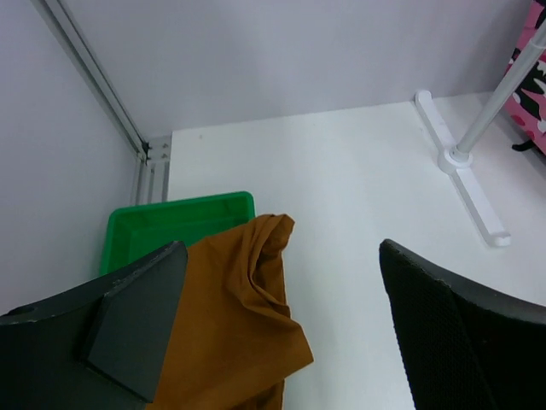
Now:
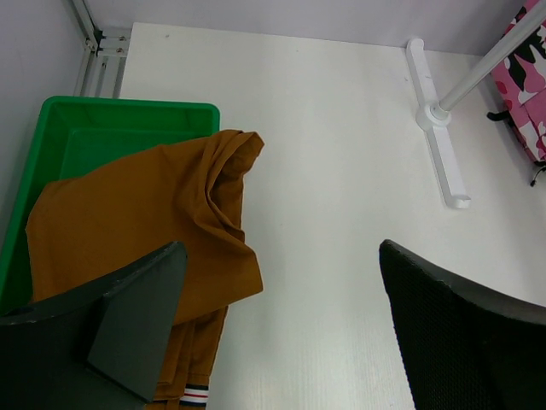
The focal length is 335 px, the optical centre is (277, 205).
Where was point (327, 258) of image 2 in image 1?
[374, 317]
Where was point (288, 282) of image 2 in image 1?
[340, 346]
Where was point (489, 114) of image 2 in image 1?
[514, 146]
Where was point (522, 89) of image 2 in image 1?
[539, 119]
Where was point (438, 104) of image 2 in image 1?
[456, 148]
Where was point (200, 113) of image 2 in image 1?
[237, 200]
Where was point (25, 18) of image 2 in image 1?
[92, 153]
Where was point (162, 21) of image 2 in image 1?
[195, 125]
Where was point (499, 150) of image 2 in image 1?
[532, 179]
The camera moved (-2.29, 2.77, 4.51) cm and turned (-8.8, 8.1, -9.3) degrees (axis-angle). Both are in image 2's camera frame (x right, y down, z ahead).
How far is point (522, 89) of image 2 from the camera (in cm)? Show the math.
In image 1: (539, 119)
Lens distortion: small
Without the rotation = (539, 119) rotated by (8.8, -8.1, 9.3) degrees = (492, 111)
Parallax in x = 492 - 522 = -30 px
Pixels from centre = 492 - 277 = 215 px
Depth = (focal length · move right - pixels from centre · move ahead) / parallax = (335 · (-2.29) - 215 · 4.51) / (-30) = (-767.15 - 969.65) / (-30) = -1736.8 / (-30) = 57.9 cm
